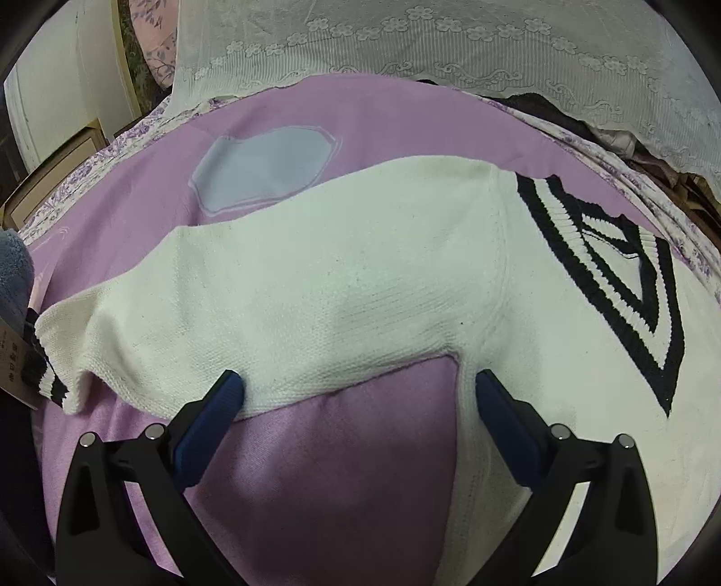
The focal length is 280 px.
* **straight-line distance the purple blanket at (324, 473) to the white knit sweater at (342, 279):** 8.6 cm.
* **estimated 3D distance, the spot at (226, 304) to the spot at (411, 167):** 15.3 cm.
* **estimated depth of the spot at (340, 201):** 17.0 cm.
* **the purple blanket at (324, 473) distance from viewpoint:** 8.7 cm.
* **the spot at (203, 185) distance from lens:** 20.4 cm.
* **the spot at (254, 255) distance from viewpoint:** 14.8 cm.
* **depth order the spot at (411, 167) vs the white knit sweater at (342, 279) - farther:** The spot at (411, 167).
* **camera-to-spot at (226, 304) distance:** 12.8 cm.
